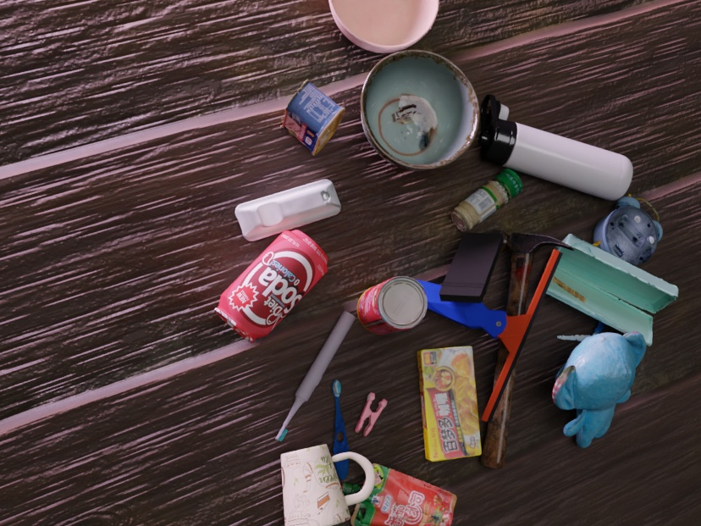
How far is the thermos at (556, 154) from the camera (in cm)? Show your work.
Edge pixels: (480, 122), (628, 190)
True size across the view ≈ 23.7 cm
Apparent size = √((628 - 480)² + (190 - 122)²) = 163 px
Focal length ≈ 780 px
Depth = focal length × true size / apparent size = 780 × 23.7 / 163 = 113.4 cm
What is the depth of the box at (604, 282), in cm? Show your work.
Edge pixels: (563, 239), (677, 297)
True size across the view ≈ 18.4 cm
Apparent size = √((677 - 563)² + (297 - 239)²) = 128 px
Depth = focal length × true size / apparent size = 780 × 18.4 / 128 = 112.1 cm
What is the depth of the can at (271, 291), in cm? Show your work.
Edge pixels: (314, 240), (231, 327)
True size across the view ≈ 15.2 cm
Apparent size = √((314 - 231)² + (327 - 240)²) = 120 px
Depth = focal length × true size / apparent size = 780 × 15.2 / 120 = 98.8 cm
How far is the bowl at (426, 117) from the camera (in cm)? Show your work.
Edge pixels: (419, 49), (419, 170)
True size across the view ≈ 16.2 cm
Apparent size = 170 - 49 = 121 px
Depth = focal length × true size / apparent size = 780 × 16.2 / 121 = 104.4 cm
